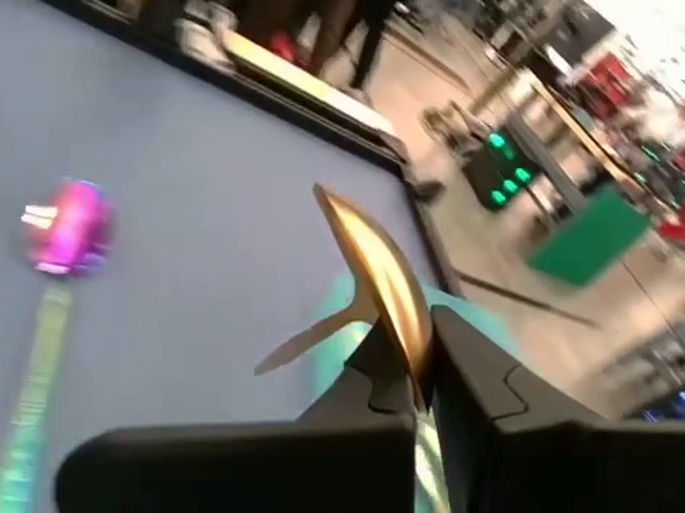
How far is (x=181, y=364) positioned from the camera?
304 millimetres

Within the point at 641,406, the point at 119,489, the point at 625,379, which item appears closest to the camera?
the point at 119,489

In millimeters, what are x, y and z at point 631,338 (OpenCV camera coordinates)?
(2199, 624, 3400)

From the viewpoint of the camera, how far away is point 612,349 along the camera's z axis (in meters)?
3.070

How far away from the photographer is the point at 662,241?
4325mm

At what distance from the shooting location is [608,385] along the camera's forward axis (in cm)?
268.6

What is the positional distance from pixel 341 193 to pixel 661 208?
3191 mm

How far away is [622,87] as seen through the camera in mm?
3602

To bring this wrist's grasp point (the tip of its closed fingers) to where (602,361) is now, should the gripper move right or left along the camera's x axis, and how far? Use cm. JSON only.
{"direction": "right", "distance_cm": 164.2}

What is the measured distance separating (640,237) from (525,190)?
827 mm

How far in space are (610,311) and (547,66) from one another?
1984 mm

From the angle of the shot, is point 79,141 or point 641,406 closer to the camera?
point 79,141

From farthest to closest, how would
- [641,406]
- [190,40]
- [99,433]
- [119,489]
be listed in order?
[641,406], [190,40], [99,433], [119,489]

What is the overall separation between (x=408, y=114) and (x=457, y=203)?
2.863 ft

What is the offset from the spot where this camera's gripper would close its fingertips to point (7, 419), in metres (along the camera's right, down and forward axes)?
(-0.179, 0.061, 0.125)

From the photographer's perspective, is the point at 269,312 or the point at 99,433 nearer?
the point at 99,433

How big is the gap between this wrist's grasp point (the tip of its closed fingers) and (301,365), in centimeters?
26.3

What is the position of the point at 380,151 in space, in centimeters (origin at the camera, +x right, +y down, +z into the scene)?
(5.6, -15.2, 67.1)

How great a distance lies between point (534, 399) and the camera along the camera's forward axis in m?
0.063

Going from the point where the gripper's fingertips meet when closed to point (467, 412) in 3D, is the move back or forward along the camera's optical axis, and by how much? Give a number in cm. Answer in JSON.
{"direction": "back", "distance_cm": 4.0}

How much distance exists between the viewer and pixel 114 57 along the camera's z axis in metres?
0.478

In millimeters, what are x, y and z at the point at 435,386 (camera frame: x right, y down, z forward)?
(18, 25, 87)

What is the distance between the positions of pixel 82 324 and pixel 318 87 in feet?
1.749

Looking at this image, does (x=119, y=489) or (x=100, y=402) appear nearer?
(x=119, y=489)

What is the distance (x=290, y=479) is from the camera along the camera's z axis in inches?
1.42

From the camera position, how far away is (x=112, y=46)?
0.487 meters

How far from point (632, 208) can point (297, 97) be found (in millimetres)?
2967
